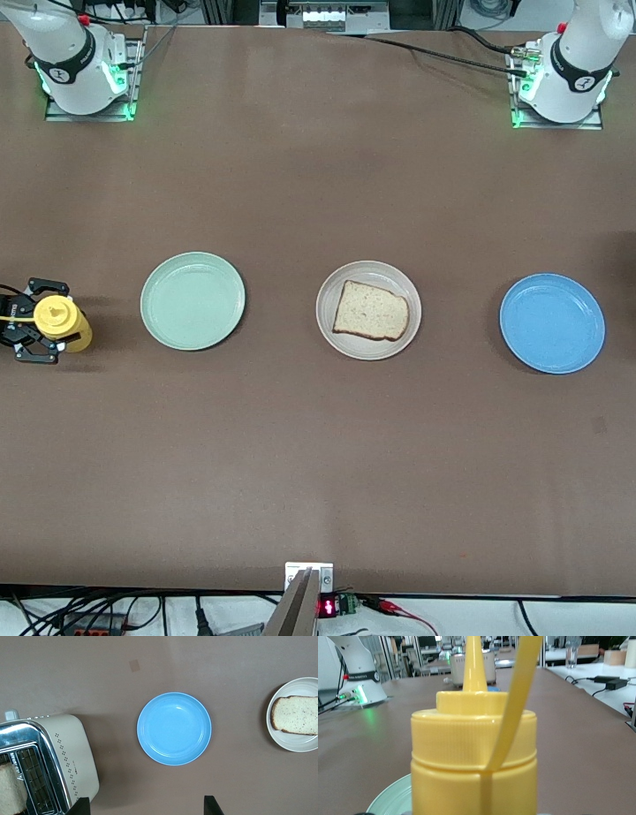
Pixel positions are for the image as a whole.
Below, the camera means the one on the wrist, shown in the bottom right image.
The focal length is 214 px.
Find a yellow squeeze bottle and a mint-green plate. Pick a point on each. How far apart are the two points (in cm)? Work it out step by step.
Yellow squeeze bottle: at (475, 782), depth ~ 8.1 cm
Mint-green plate: at (387, 801), depth ~ 34.9 cm
Gap in the image plane ~ 20.2 cm
Depth gap = 34.9 - 8.1 = 26.8 cm
Straight-line distance = sqrt(gap in the image plane**2 + depth gap**2) = sqrt(20.2**2 + 26.8**2) = 33.6 cm
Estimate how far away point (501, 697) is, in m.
0.084
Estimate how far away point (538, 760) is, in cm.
45.5
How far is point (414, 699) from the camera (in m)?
1.007
